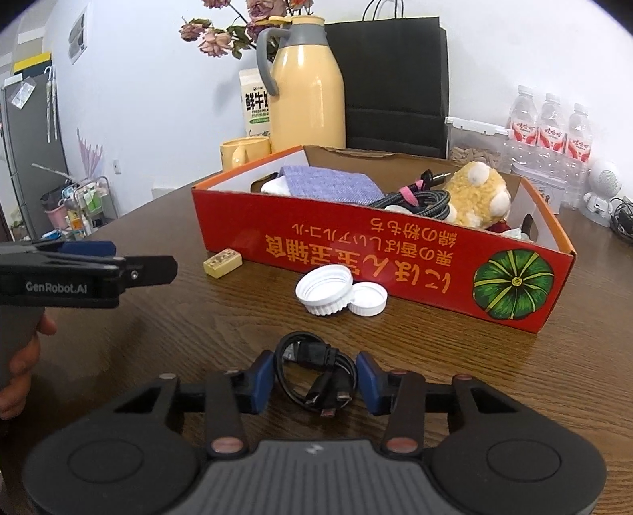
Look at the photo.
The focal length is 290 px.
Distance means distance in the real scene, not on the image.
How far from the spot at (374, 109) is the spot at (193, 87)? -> Measured in 3D, the distance from the spot at (193, 87) to the spot at (374, 109) is 69.2 centimetres.
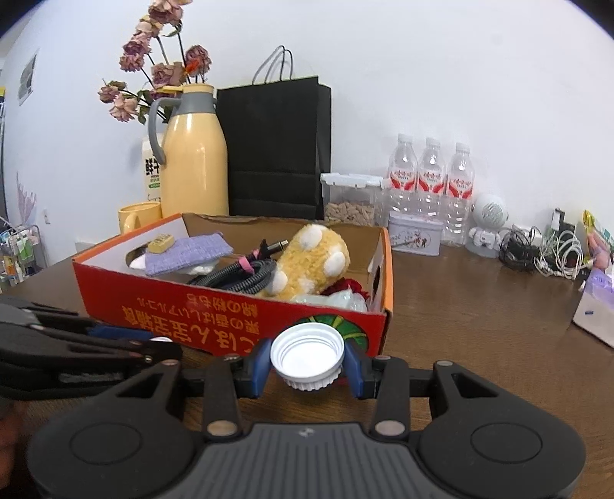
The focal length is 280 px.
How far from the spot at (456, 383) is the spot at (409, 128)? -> Measured in 3D, the distance from the spot at (409, 128) to the spot at (456, 383) is 60.3 centimetres.
